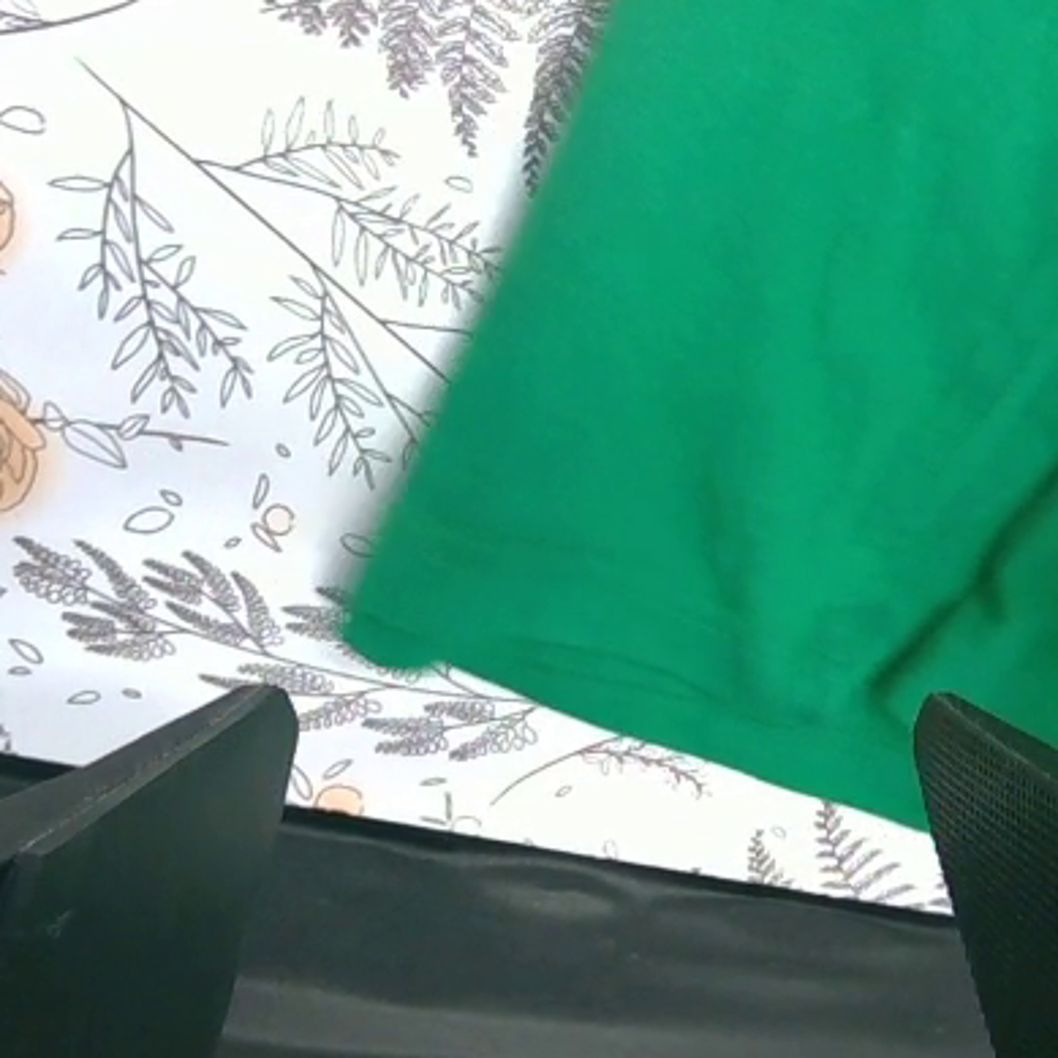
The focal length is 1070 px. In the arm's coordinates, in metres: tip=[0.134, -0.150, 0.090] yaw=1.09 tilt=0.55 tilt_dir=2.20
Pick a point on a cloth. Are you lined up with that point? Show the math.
Cloth: at (980, 281)
Spot straight below the gripper: (499, 539)
Error right in the picture ≈ 0.102 m
Error up in the picture ≈ 0.050 m
Picture right, in the arm's axes = (cos(yaw), sin(yaw)) = (cos(1.09), sin(1.09)) = (0.462, 0.887)
Picture up, in the arm's axes = (-sin(yaw), cos(yaw)) = (-0.887, 0.462)
Move = error right × picture right + error up × picture up = 0.102 × (0.462, 0.887) + 0.050 × (-0.887, 0.462) = (0.003, 0.114) m
Goal = tip + move = (0.134, -0.150) + (0.003, 0.114) = (0.137, -0.036) m
Length of the move = √(0.003² + 0.114²) = 0.114 m
Lined up (within 0.02 m)? 0.114 ≥ 0.02, so no
